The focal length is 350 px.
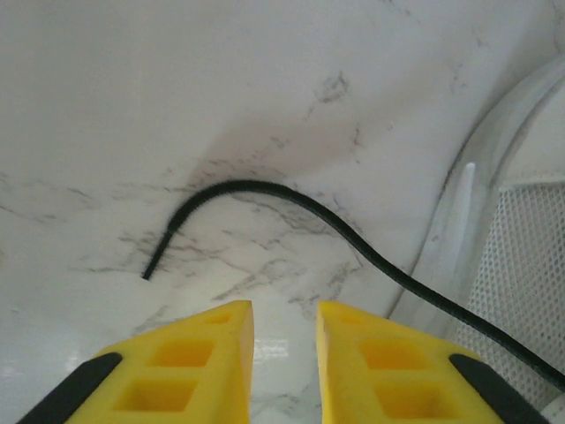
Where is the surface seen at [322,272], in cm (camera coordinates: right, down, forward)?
(1.6, 2.4, 13.2)

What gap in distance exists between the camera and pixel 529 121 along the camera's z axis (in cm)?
13.9

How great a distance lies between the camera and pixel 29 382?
102 mm

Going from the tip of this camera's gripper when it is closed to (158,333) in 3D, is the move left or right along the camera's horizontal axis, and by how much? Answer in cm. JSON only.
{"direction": "left", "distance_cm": 2.7}

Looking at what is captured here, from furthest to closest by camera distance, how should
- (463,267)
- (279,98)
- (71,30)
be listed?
(463,267), (279,98), (71,30)

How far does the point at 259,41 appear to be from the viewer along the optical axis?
11.2 cm

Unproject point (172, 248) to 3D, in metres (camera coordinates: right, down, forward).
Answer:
(-0.035, 0.012, 0.111)

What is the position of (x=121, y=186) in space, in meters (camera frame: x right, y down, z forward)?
(-0.048, -0.007, 0.104)

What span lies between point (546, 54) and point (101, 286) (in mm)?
209

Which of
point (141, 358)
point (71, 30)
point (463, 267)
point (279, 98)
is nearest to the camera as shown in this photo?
point (141, 358)

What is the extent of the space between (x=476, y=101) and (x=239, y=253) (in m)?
0.120

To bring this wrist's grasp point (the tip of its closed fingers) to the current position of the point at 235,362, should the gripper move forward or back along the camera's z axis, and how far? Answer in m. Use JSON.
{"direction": "back", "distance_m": 0.030}

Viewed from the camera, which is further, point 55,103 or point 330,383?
point 55,103

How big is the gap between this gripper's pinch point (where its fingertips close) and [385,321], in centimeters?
2.9

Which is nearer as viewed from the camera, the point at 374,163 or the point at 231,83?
the point at 231,83

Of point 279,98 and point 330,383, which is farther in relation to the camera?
point 279,98

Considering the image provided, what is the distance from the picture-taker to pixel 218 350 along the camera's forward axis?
0.067 meters

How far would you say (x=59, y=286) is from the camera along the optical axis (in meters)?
0.101

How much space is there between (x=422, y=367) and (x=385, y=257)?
0.270ft

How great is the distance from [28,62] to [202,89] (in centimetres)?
4.6

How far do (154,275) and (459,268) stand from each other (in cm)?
11.9

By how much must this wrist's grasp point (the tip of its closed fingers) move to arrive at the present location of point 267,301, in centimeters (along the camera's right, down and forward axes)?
(-0.6, 0.3, 3.0)

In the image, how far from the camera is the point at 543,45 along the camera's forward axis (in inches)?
6.18

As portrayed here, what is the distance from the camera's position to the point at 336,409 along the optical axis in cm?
6.5

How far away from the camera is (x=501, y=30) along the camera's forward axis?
0.484 feet

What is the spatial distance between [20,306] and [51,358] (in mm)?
19

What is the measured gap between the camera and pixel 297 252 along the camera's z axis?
127mm
